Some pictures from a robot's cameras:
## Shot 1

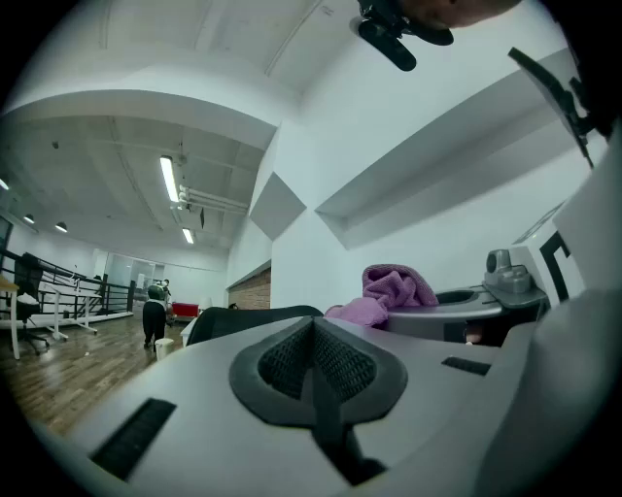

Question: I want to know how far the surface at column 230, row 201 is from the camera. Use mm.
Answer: 2560mm

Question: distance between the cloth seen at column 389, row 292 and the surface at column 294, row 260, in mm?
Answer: 512mm

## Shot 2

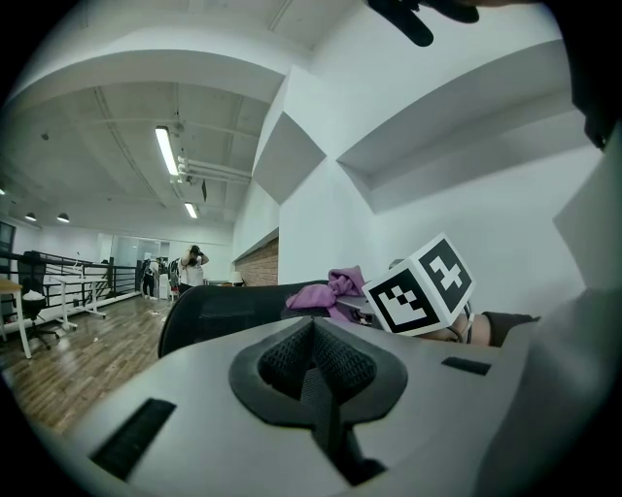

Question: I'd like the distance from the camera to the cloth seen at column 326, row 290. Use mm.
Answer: 248mm

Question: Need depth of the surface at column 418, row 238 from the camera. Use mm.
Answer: 356mm

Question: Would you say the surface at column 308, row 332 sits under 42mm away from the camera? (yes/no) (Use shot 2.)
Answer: no

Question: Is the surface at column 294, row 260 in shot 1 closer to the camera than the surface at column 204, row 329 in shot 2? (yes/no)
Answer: no

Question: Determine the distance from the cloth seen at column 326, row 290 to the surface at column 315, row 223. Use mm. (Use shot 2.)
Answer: 261mm

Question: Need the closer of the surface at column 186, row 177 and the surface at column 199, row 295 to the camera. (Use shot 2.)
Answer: the surface at column 199, row 295

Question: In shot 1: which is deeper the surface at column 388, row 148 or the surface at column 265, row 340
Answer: the surface at column 388, row 148

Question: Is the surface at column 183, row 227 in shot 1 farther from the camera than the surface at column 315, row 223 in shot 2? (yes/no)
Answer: yes

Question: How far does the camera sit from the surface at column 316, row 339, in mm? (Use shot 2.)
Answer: 96mm

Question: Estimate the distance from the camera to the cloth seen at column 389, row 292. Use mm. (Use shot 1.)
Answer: 126mm

